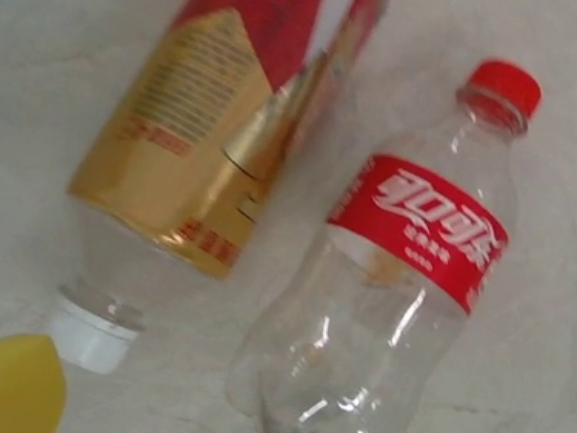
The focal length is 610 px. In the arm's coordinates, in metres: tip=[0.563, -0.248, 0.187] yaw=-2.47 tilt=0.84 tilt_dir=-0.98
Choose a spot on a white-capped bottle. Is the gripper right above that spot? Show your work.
White-capped bottle: at (231, 159)
Where the gripper would land: (333, 372)
Gap right in the picture ≈ -0.035 m
Gap up in the picture ≈ 0.066 m
Picture right, in the arm's axes = (cos(yaw), sin(yaw)) = (cos(-2.47), sin(-2.47)) = (-0.783, -0.622)
Picture up, in the arm's axes = (-sin(yaw), cos(yaw)) = (0.622, -0.783)
Move = gap right * picture right + gap up * picture up = -0.035 * (-0.783, -0.622) + 0.066 * (0.622, -0.783) = (0.068, -0.030) m
New position = tip + move = (0.563, -0.248) + (0.068, -0.030) = (0.631, -0.278) m
Distance to move = sqrt(0.068^2 + (-0.030)^2) = 0.074 m
Lined up (within 0.02 m)? 0.074 >= 0.02, so no
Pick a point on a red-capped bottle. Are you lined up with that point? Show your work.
Red-capped bottle: at (391, 298)
Where the gripper would land: (333, 372)
Gap right in the picture ≈ 0.018 m
Gap up in the picture ≈ 0.023 m
Picture right, in the arm's axes = (cos(yaw), sin(yaw)) = (cos(-2.47), sin(-2.47)) = (-0.783, -0.622)
Picture up, in the arm's axes = (-sin(yaw), cos(yaw)) = (0.622, -0.783)
Move = gap right * picture right + gap up * picture up = 0.018 * (-0.783, -0.622) + 0.023 * (0.622, -0.783) = (0.000, -0.029) m
New position = tip + move = (0.563, -0.248) + (0.000, -0.029) = (0.563, -0.277) m
Distance to move = sqrt(0.000^2 + (-0.029)^2) = 0.029 m
Lined up (within 0.02 m)? 0.029 >= 0.02, so no
